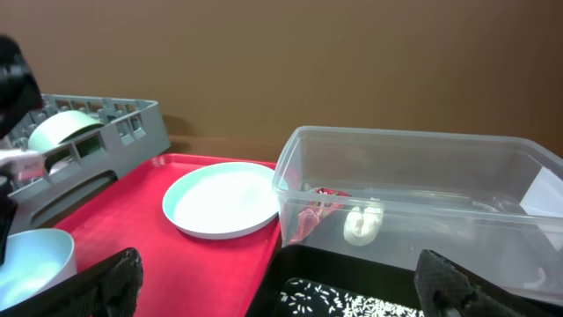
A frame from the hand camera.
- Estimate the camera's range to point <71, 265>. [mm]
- 285 millimetres
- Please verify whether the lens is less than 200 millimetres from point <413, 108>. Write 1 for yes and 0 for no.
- 0
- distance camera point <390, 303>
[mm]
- 280 millimetres
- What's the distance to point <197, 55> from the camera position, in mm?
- 604 millimetres
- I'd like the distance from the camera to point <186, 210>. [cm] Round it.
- 42 centimetres
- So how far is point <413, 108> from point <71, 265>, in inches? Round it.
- 23 inches
